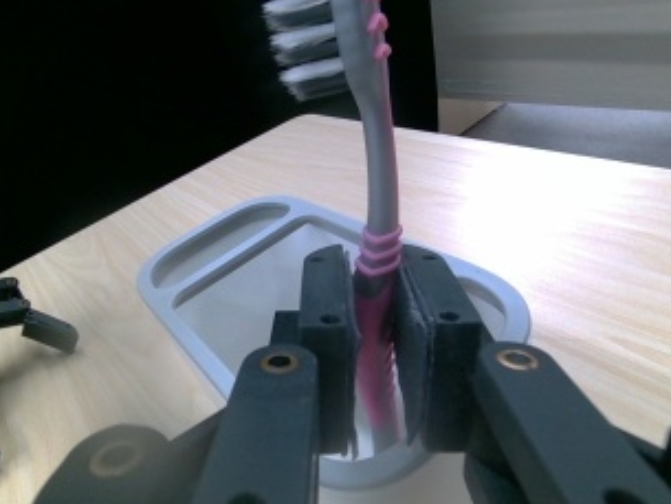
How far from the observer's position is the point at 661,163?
1565 mm

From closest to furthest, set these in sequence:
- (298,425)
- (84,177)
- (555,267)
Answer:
1. (298,425)
2. (555,267)
3. (84,177)

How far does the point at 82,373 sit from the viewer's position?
1.101 ft

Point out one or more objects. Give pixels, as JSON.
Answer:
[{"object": "toothbrush", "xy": [375, 225]}]

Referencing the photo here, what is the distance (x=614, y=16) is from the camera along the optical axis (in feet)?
4.166

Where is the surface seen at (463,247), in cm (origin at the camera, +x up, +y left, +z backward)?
(0.3, -9.1, -34.2)

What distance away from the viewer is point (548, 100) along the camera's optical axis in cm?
153.5

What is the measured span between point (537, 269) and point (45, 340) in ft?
1.153

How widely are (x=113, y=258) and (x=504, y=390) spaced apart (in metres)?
0.476

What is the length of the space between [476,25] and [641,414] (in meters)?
1.609

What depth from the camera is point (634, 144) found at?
1.720m

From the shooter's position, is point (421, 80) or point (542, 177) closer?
point (542, 177)

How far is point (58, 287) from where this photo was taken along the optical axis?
45.4 centimetres

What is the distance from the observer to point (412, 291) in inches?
3.52

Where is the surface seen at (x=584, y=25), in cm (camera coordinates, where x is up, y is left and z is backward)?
(62.6, -68.7, -133.3)

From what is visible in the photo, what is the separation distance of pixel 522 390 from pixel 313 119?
2.096 ft

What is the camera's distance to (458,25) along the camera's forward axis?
1.610 metres

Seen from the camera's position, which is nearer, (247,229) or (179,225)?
(247,229)
